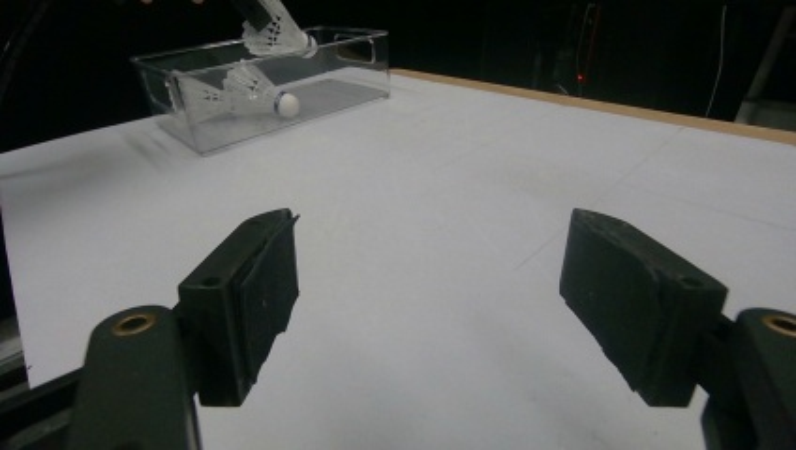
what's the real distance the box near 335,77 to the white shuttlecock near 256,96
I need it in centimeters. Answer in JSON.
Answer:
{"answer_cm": 9.3}
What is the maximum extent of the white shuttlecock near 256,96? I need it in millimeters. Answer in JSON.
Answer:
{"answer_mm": 61}
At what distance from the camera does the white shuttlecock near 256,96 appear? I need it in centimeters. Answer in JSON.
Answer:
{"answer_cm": 40.3}
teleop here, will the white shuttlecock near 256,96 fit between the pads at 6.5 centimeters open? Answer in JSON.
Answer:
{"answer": true}
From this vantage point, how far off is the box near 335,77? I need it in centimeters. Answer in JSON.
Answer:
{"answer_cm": 45.2}
